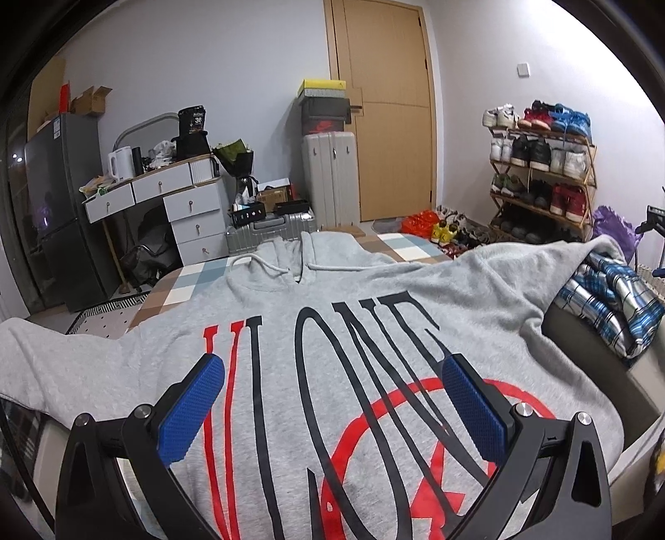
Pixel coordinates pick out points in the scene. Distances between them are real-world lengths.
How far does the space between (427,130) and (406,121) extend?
0.201 metres

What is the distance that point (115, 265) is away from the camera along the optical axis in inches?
49.54

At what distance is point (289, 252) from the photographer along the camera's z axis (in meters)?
0.510

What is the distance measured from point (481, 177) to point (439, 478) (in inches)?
74.24

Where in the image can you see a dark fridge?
(55, 200)

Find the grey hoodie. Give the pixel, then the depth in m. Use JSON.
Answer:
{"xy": [333, 315], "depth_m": 0.355}

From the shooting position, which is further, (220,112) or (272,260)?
(220,112)

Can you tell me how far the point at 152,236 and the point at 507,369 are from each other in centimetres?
173.5

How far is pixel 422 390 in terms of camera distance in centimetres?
23.7

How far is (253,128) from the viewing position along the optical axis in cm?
140.0

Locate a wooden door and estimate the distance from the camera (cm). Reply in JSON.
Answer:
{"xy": [382, 112], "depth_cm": 156.4}

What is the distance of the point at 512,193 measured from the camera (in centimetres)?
104.1

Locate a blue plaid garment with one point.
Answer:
(610,303)

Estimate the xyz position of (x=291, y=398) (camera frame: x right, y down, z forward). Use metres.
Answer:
(-0.041, 0.114, 0.237)

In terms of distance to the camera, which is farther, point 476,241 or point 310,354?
point 476,241

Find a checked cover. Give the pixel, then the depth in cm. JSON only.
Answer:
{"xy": [187, 281], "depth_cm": 48.0}

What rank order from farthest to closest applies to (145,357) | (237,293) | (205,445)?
(237,293)
(145,357)
(205,445)

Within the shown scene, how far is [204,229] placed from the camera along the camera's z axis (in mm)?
1264

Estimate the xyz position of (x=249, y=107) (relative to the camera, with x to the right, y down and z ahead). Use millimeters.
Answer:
(-546, -1159, 1316)

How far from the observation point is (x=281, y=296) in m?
0.395

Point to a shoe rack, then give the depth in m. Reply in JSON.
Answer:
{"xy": [540, 175], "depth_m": 0.897}

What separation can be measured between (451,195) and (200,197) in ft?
6.065

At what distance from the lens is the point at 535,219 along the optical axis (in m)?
1.052
